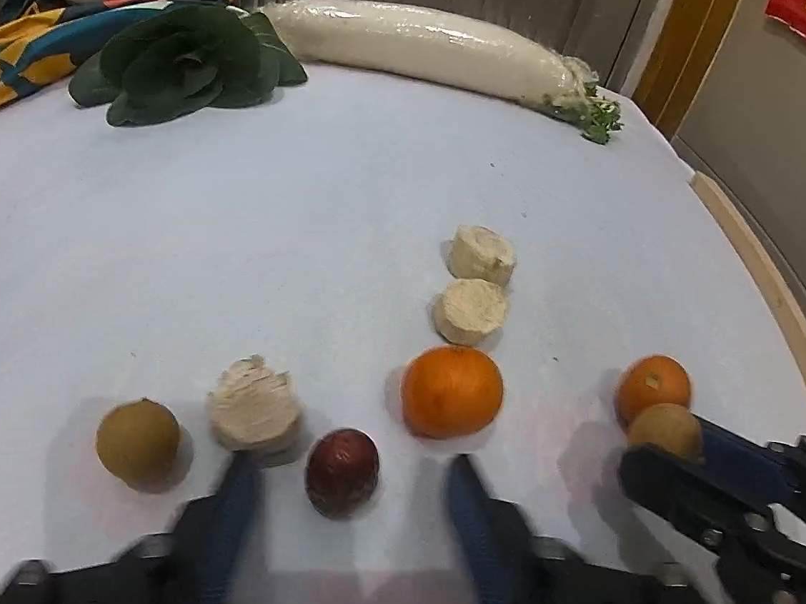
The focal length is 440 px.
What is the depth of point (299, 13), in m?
0.278
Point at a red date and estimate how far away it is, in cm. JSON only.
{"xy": [341, 472], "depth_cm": 10.7}
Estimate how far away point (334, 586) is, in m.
0.112
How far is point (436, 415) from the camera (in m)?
0.125
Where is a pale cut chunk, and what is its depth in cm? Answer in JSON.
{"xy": [256, 408], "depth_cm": 12.0}
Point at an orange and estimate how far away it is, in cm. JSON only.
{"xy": [452, 392], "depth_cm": 12.2}
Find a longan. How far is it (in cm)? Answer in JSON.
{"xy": [664, 431], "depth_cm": 11.1}
